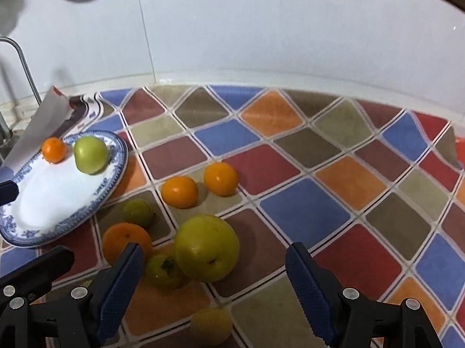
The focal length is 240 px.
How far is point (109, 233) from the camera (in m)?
0.18
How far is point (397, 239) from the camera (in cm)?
17.5
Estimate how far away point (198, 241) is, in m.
0.15
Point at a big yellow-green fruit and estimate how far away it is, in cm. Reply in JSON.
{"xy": [206, 244], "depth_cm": 15.1}
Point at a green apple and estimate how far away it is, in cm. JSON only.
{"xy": [163, 272], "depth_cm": 16.0}
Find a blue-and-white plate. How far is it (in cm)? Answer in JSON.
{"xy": [58, 197], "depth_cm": 25.4}
